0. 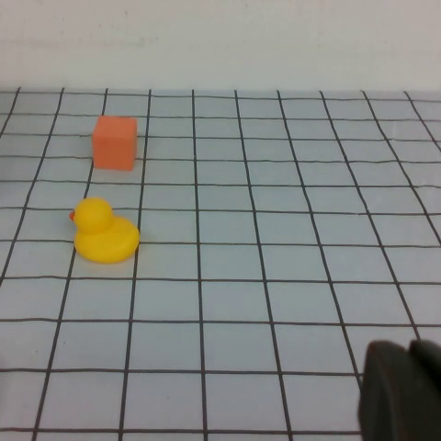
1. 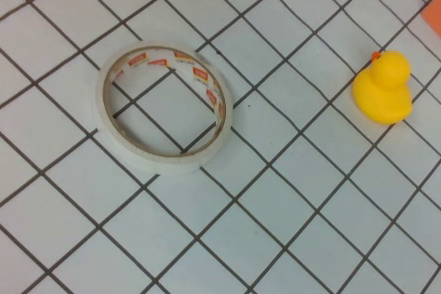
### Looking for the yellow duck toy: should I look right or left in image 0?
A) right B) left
B

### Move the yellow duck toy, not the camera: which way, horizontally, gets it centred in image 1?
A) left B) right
A

